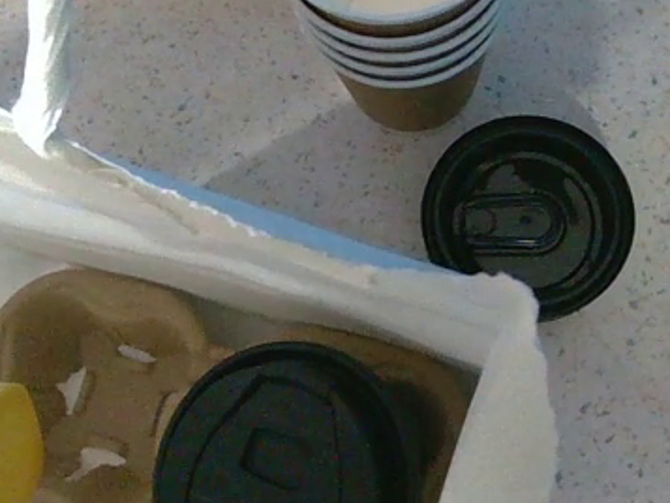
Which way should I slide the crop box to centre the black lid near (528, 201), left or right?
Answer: Right
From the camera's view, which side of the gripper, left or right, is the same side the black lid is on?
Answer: Right
